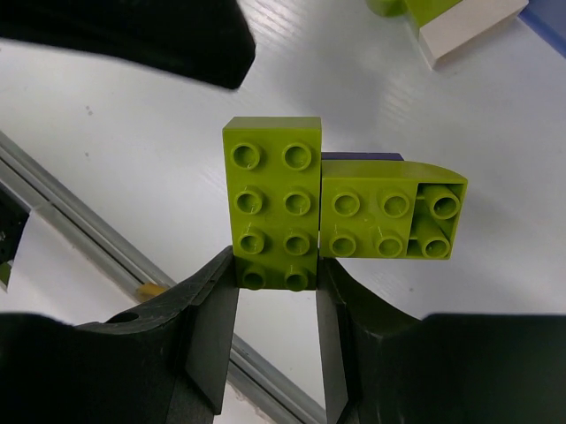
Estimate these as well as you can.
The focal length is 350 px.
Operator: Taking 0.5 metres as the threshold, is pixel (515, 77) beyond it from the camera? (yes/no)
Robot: No
